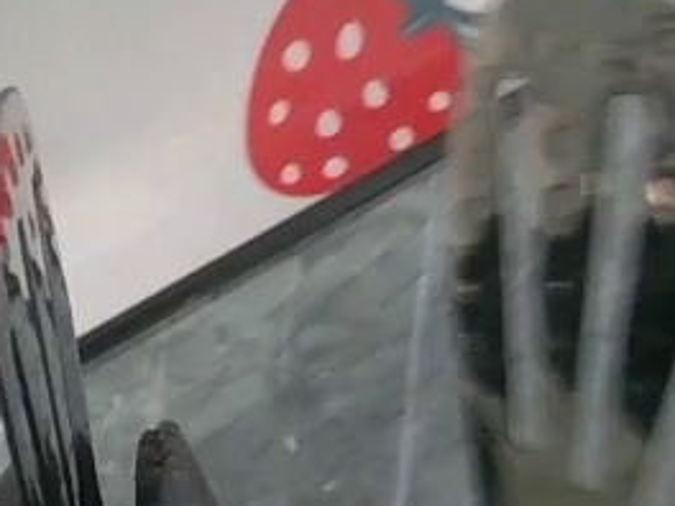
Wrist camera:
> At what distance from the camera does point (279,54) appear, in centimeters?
Looks like 29.7 cm.
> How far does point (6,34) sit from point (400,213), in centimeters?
Straight line: 12.1 cm.
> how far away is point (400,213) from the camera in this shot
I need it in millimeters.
It's roughly 320 mm from the lens.
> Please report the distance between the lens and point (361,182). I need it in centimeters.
I'd say 30.7 cm.
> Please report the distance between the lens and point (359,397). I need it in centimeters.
The depth is 31.6 cm.
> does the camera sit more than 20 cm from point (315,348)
Yes
